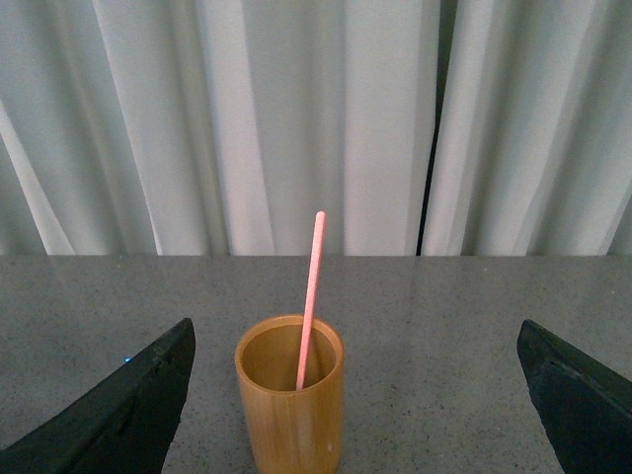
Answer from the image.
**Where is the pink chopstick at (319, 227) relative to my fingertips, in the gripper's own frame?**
Left 0.2 in, down 2.7 in, forward 7.3 in.

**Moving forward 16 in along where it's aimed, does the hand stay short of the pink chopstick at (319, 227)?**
Nope.

